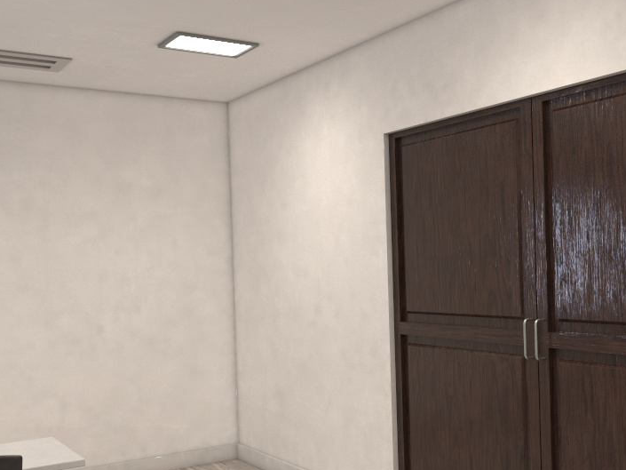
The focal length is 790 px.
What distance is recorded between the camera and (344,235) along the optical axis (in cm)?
510

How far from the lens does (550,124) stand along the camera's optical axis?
12.1 ft

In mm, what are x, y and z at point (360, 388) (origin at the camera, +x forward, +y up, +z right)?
(4943, -974, 304)

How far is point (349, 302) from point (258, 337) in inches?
52.9

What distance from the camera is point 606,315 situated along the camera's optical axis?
337 centimetres

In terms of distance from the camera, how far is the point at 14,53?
16.5 ft

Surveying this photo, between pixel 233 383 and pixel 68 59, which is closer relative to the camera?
pixel 68 59

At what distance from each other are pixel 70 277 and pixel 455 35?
3357mm

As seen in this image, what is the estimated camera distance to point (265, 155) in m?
6.04

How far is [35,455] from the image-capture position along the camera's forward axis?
3444mm

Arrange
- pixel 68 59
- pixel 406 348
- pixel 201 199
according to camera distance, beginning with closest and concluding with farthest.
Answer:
pixel 406 348 → pixel 68 59 → pixel 201 199

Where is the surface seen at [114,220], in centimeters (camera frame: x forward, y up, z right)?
(609, 10, -150)

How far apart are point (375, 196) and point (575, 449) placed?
1957 millimetres

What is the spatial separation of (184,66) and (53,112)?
115 cm

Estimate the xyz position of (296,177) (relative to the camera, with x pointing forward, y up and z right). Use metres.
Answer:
(5.64, 0.41, -0.12)

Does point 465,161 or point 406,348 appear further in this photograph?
point 406,348

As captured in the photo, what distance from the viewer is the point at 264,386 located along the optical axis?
240 inches

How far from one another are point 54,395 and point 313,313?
2008 millimetres

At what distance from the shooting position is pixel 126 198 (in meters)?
6.14

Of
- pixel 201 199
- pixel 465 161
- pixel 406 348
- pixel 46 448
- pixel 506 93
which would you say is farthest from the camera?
pixel 201 199

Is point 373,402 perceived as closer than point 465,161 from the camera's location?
No

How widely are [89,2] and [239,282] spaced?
2855 mm

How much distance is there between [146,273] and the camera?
619 centimetres
